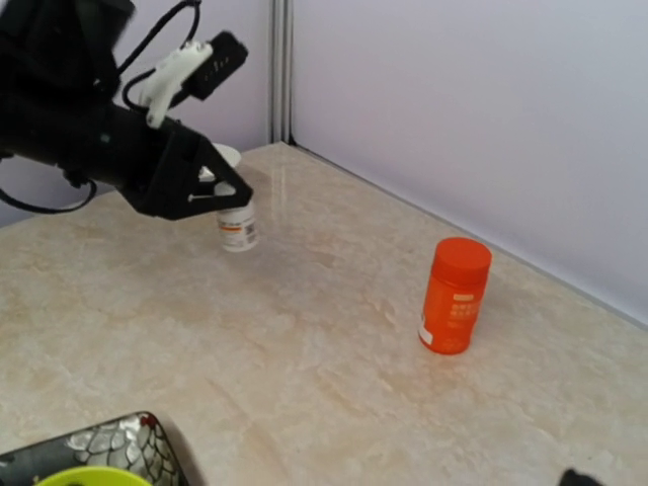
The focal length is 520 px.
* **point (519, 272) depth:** 0.618 m
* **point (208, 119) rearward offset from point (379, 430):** 0.468 m
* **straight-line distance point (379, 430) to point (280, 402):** 0.088 m
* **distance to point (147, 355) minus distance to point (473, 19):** -0.137 m
